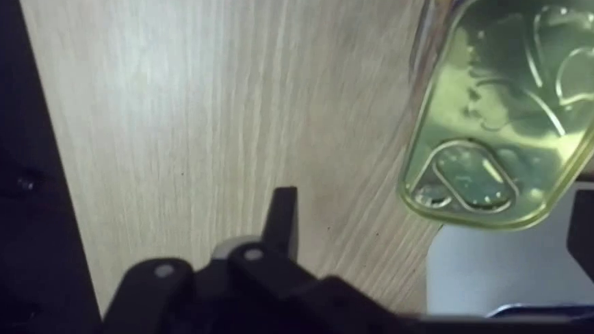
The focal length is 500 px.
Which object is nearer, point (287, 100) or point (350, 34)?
point (350, 34)

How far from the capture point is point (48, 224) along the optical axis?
178.1 centimetres

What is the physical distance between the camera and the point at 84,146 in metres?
0.329

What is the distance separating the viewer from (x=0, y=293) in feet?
7.295

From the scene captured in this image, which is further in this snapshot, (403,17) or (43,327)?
(43,327)

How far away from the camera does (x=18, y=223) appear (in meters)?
1.806

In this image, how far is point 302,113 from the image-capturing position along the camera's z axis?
0.272 m

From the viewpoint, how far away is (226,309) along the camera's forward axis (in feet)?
0.381

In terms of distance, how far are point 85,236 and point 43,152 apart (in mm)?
1254

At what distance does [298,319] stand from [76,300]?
2.292 m

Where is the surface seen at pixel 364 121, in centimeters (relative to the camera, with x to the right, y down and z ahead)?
(3.6, -2.5, 26.7)

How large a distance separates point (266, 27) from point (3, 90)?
4.489ft

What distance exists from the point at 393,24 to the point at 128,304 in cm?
16.9

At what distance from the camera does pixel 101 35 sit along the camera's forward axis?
26.1 centimetres

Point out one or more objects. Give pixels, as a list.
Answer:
- tin (525, 109)

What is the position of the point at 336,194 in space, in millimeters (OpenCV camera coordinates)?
(25, 17, 315)

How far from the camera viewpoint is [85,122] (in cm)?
31.2

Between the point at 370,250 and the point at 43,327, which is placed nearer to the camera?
the point at 370,250
